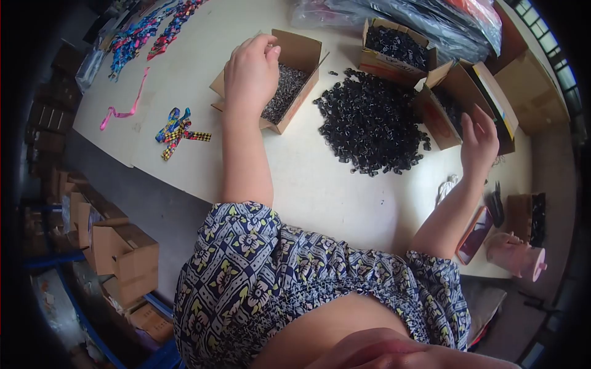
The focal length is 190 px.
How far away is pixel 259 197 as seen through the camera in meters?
0.297

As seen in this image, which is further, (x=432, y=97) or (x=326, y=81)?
(x=326, y=81)

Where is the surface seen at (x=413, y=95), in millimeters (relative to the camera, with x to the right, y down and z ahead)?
(277, -229, 380)

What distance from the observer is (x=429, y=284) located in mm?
220

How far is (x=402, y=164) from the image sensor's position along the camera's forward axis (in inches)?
14.70

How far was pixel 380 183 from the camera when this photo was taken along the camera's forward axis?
1.262 ft

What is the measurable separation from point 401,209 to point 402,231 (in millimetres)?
51

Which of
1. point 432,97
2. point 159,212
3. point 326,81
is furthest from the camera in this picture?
point 159,212

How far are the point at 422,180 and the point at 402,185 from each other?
0.179 ft

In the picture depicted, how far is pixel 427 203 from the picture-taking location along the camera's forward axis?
1.214 ft

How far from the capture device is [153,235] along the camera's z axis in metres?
1.214

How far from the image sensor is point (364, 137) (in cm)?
37.0

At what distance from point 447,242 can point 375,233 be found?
160mm

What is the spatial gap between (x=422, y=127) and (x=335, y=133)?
8.68 inches

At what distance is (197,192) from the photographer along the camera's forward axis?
0.407m

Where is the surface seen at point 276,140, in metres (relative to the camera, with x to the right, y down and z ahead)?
(-0.060, -0.101, 0.407)

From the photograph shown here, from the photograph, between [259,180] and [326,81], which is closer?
[259,180]

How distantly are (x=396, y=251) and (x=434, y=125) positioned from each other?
0.302m

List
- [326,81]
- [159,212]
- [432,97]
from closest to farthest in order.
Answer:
[432,97] < [326,81] < [159,212]

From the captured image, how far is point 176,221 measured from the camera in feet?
3.811

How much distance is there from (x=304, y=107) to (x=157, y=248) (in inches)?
57.02

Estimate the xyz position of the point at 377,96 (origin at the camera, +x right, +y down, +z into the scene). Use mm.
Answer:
(164, -200, 366)
